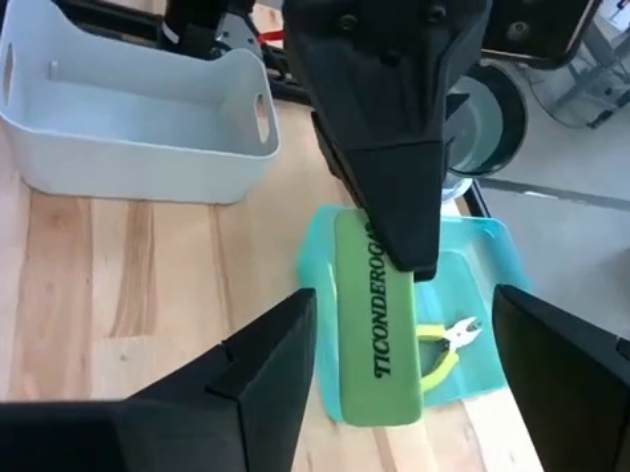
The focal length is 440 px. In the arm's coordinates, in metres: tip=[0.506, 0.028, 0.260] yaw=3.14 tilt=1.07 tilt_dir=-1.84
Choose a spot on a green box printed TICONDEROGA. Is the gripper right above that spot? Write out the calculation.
Green box printed TICONDEROGA: at (378, 331)
Spot straight below the gripper: (400, 322)
Gap right in the picture ≈ -0.004 m
Gap up in the picture ≈ -0.002 m
Picture right, in the arm's axes = (cos(yaw), sin(yaw)) = (cos(3.14), sin(3.14)) = (-1.000, 0.002)
Picture up, in the arm's axes = (-sin(yaw), cos(yaw)) = (-0.002, -1.000)
Move = gap right · picture right + gap up · picture up = -0.004 · (-1.000, 0.002) + (-0.002) · (-0.002, -1.000) = (0.004, 0.002) m
Target = tip + move = (0.506, 0.028) + (0.004, 0.002) = (0.510, 0.030) m
Distance to move = √(0.004² + 0.002²) = 0.004 m
Lined up (within 0.02 m)? 0.004 < 0.02, so yes
